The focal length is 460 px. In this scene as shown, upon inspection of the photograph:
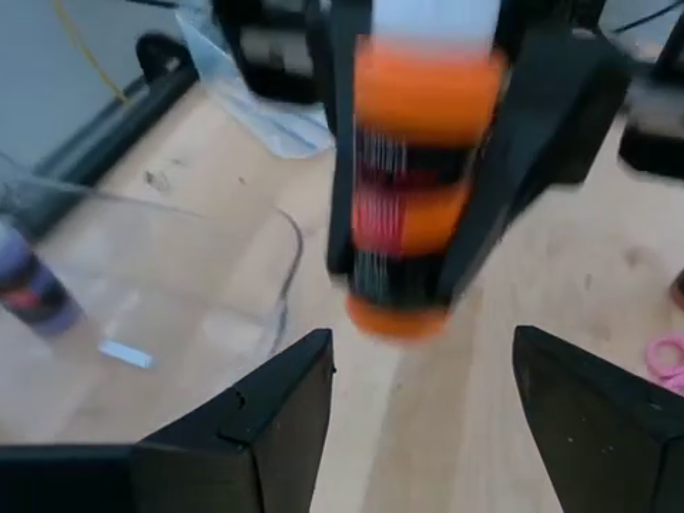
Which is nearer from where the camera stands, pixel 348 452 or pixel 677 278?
pixel 348 452

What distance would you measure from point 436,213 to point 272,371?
0.172ft

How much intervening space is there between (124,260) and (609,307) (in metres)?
0.373

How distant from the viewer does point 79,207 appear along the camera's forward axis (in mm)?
412

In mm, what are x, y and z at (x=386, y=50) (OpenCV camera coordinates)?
(9, -41, 91)

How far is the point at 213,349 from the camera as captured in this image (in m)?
0.322

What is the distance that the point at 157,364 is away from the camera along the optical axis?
31.7 centimetres

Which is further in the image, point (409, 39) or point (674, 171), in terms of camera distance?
point (674, 171)

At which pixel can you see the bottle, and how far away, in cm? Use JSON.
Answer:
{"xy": [415, 157], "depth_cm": 9.8}

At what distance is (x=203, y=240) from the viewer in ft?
1.261

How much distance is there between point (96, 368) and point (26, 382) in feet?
0.140

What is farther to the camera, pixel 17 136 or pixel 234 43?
pixel 17 136

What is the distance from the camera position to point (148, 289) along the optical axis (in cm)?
35.5

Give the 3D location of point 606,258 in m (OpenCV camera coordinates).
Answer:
(0.213, 0.002, 0.356)

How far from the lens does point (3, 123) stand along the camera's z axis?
165.2 cm

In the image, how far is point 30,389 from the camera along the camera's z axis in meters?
0.309

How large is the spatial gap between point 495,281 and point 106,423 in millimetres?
281

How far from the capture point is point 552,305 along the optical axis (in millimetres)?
331
